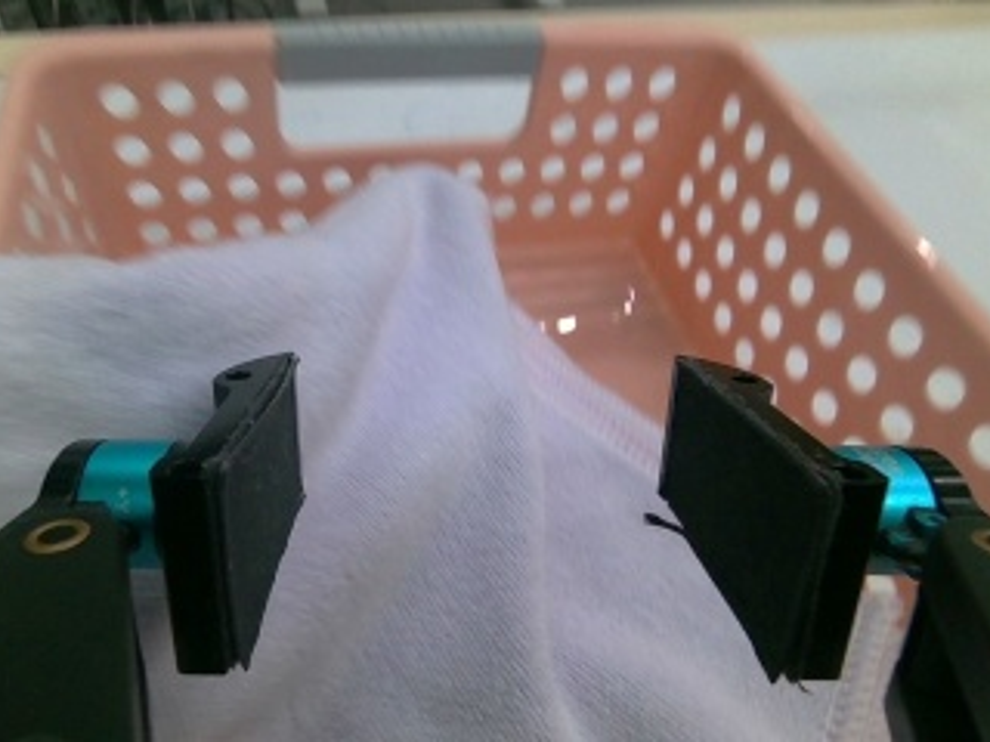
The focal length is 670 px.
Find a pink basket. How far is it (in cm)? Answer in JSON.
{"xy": [703, 239], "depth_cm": 22.8}
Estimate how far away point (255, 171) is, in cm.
21.2
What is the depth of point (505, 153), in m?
0.224
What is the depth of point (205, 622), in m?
0.070
